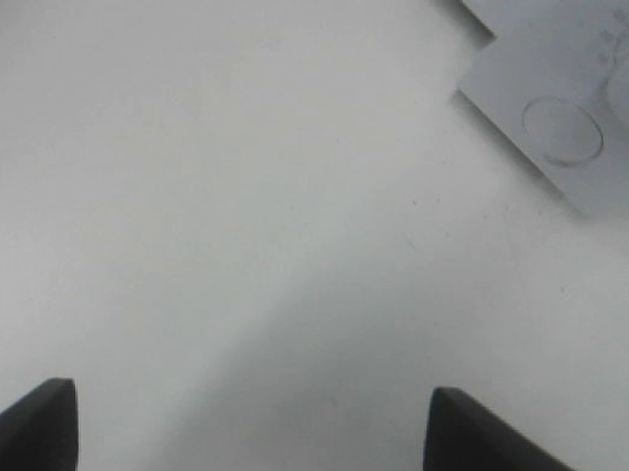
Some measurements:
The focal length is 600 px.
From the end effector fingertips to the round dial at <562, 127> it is 21 cm.
